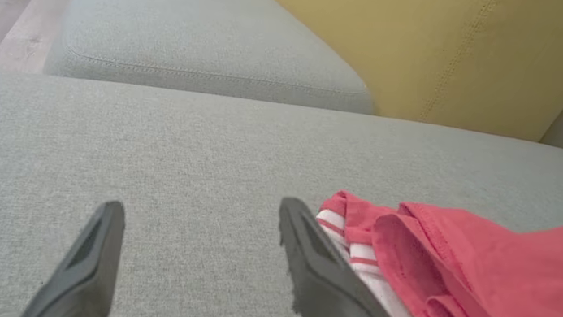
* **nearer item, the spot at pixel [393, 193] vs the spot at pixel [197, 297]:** spot at pixel [197, 297]
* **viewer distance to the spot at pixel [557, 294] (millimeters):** 226
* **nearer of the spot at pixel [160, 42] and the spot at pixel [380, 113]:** spot at pixel [160, 42]
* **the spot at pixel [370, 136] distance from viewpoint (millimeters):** 446
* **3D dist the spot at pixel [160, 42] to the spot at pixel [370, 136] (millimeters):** 353
